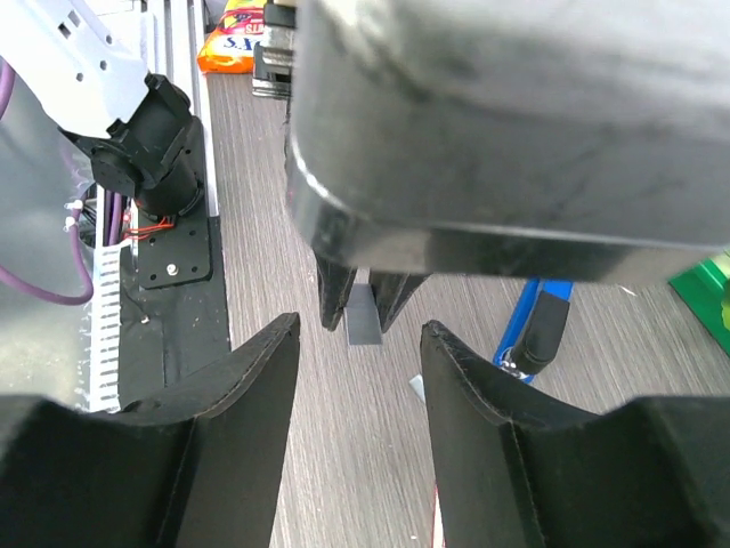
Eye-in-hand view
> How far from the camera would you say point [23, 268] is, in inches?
17.4 inches
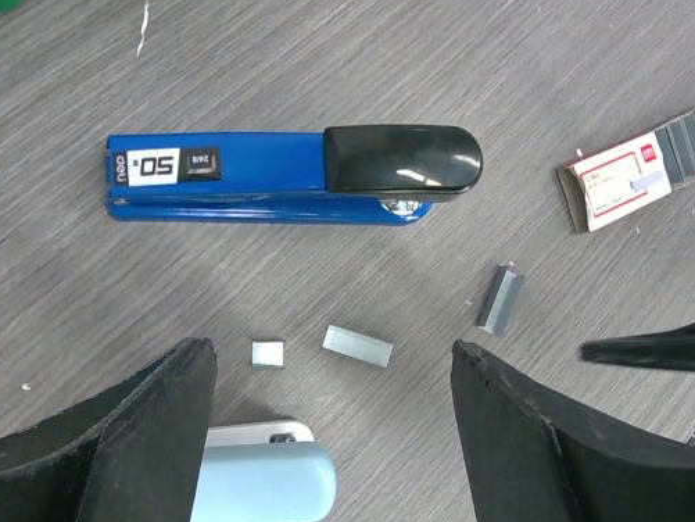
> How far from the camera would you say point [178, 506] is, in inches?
4.5 inches
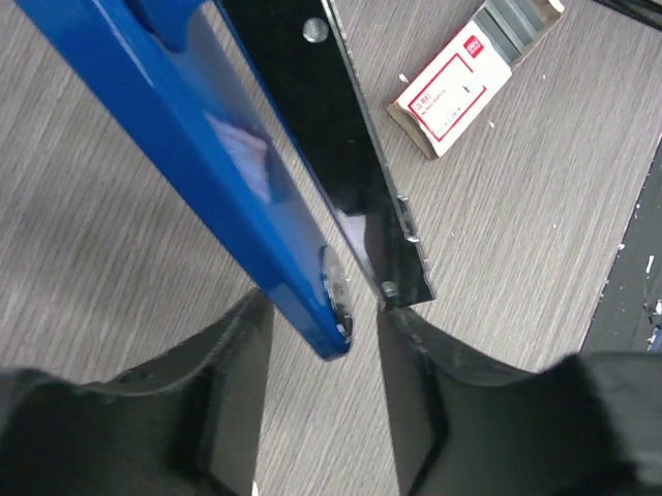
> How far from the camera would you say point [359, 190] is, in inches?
3.9 inches
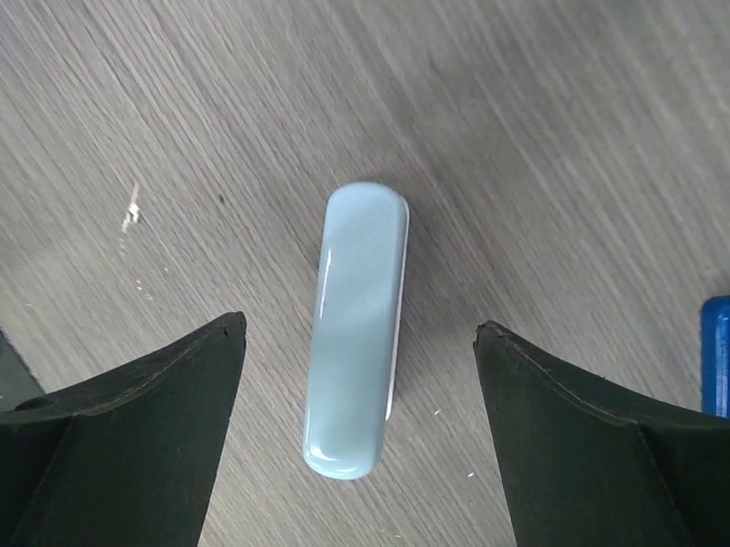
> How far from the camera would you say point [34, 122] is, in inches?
8.0 inches
